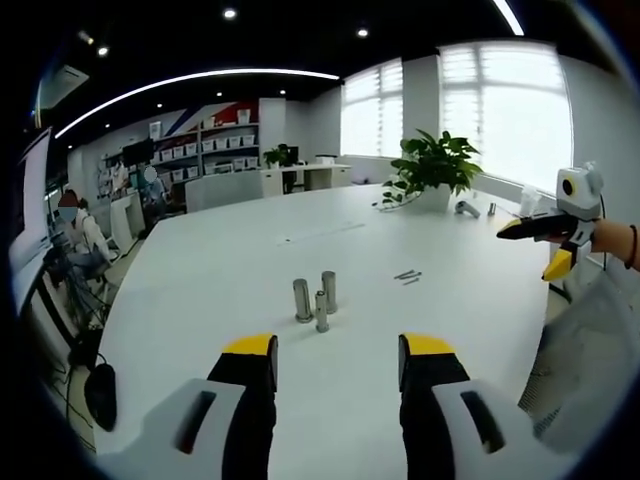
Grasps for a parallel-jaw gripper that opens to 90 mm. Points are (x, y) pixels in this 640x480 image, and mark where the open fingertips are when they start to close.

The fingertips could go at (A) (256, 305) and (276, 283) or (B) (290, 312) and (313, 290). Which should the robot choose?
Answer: B

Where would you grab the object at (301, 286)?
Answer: [[287, 301], [316, 298]]

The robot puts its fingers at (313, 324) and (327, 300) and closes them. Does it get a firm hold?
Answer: Yes

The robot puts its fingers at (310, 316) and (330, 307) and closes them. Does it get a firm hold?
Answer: Yes

